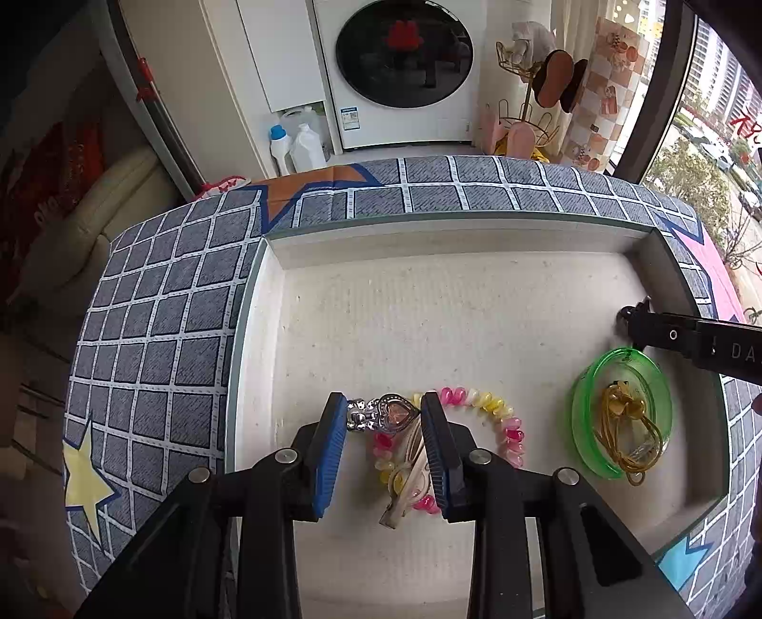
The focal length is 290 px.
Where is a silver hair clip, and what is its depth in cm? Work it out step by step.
Position in the image: (390, 413)
Endpoints: (381, 431), (385, 394)
Size in the image = sqrt((385 - 381)**2 + (431 - 394)**2) = 37 px
True size ~ 1.8 cm
Distance from the camera = focal length * true size / size in the image = 290 * 1.8 / 37 = 14.1 cm
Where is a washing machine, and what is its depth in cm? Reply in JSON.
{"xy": [403, 89], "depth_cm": 84.6}
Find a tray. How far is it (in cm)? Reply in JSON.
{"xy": [506, 304], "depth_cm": 16.3}
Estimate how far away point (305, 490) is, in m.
0.066
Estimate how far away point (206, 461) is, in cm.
13.9
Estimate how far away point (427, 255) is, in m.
0.182
